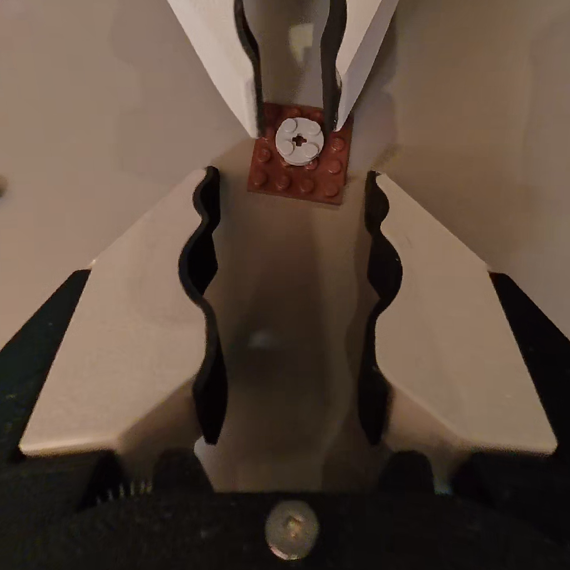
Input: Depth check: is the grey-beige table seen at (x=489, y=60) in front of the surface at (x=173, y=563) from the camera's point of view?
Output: nope
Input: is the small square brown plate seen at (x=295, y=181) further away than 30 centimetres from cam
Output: nope
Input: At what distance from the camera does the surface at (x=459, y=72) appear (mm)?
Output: about 153 millimetres
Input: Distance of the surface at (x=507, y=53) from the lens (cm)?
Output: about 15.3 centimetres
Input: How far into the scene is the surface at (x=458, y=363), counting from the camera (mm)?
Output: about 76 millimetres
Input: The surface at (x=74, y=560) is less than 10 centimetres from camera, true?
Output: yep
